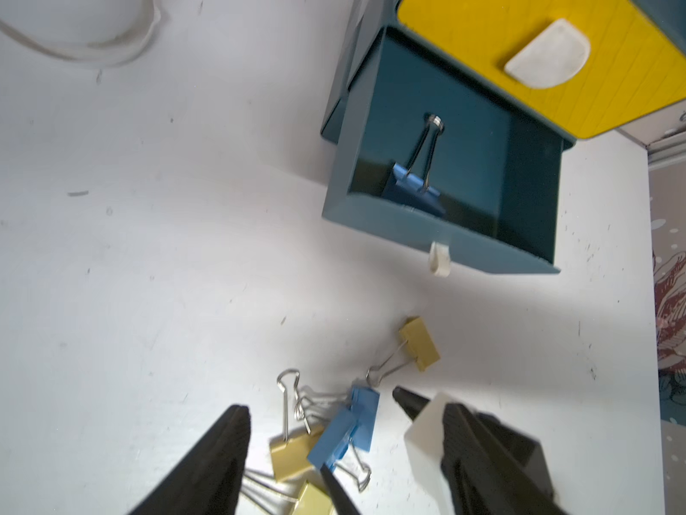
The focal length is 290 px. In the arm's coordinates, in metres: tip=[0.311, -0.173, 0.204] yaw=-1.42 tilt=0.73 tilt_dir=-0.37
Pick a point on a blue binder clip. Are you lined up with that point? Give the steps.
Blue binder clip: at (413, 192)
Where the gripper would land if lowered straight down: (263, 339)
Gap right in the picture ~ 0.098 m
Gap up in the picture ~ 0.114 m
Picture right, in the arm's axes = (cos(yaw), sin(yaw)) = (cos(-1.42), sin(-1.42)) = (0.150, -0.989)
Picture up, in the arm's axes = (-sin(yaw), cos(yaw)) = (0.989, 0.150)
Move = gap right * picture right + gap up * picture up = 0.098 * (0.150, -0.989) + 0.114 * (0.989, 0.150) = (0.127, -0.080) m
New position = tip + move = (0.311, -0.173) + (0.127, -0.080) = (0.438, -0.253) m
Length of the move = sqrt(0.127**2 + (-0.080)**2) = 0.150 m
Lined up (within 0.02 m)? 0.150 >= 0.02, so no
